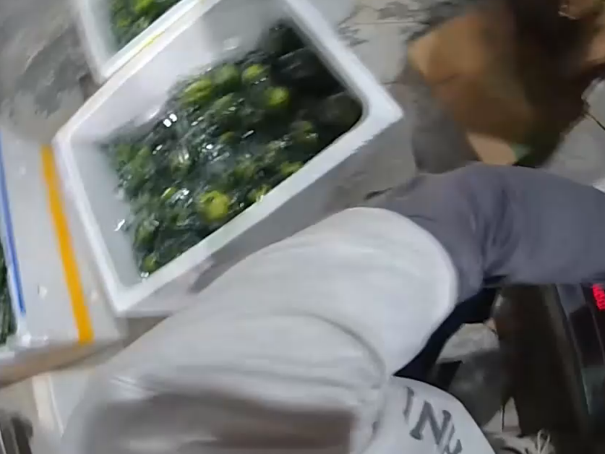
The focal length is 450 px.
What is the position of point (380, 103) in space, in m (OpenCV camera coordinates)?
(0.100, -0.150, 0.530)

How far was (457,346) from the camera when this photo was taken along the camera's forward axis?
752mm

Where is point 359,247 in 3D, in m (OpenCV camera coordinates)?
(0.029, 0.011, 0.222)

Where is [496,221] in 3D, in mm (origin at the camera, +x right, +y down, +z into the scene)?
(128, 0, 272)

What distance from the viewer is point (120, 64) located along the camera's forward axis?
671mm

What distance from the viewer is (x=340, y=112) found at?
65.1cm

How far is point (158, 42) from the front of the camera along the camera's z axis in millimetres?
660

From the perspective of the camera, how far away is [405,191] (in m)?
0.272

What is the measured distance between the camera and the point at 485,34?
68.4 cm

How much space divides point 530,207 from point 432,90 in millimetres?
514

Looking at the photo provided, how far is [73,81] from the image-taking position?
3.694 ft

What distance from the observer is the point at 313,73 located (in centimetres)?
69.7

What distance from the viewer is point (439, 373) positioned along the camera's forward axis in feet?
1.924
